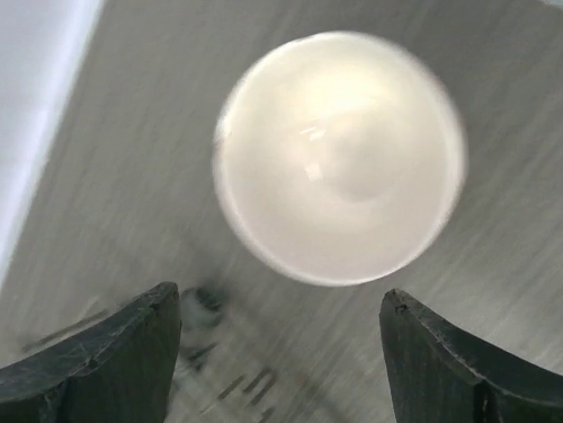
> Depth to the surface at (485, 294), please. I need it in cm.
Roughly 29.1 cm.
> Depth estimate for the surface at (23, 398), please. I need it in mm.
Roughly 64 mm.
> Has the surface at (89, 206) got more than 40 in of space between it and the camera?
No
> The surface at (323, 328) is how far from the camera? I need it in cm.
34.1 cm, roughly.
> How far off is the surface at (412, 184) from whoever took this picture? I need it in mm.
The surface at (412, 184) sits about 244 mm away.
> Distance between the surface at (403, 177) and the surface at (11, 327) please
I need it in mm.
Close to 435 mm.
